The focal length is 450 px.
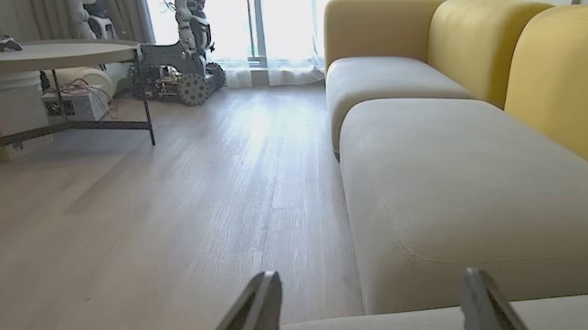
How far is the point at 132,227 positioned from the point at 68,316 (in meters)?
0.448

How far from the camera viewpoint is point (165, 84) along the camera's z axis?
3350mm

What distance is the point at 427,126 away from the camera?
1.228 meters

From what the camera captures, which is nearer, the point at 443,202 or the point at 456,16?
the point at 443,202

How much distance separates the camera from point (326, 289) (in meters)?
1.137

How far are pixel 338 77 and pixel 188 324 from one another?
4.748ft

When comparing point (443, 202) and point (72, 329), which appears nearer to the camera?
point (443, 202)

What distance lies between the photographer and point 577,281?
0.620m

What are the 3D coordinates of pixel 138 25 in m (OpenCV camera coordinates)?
(-1.113, -1.008, 3.634)

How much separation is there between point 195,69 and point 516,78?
232.9 cm

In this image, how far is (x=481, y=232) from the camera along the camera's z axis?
67.6 cm

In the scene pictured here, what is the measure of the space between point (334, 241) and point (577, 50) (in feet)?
2.807

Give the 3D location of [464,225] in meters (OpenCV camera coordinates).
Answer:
(0.274, 0.097, 0.700)

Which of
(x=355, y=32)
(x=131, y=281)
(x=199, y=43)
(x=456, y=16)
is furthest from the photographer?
(x=199, y=43)

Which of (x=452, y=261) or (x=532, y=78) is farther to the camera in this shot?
(x=532, y=78)

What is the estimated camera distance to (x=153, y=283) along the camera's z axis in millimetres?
1237

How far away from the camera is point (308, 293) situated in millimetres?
1129

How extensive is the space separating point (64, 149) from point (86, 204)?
0.780m

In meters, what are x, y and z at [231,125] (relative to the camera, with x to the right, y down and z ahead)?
(-0.343, -0.217, 2.689)

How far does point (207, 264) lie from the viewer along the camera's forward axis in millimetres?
1304

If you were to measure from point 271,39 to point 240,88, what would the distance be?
0.533 meters

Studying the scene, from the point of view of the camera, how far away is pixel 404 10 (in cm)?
272.1

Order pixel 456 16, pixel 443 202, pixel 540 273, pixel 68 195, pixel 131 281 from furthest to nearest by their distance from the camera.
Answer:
pixel 456 16
pixel 68 195
pixel 131 281
pixel 443 202
pixel 540 273
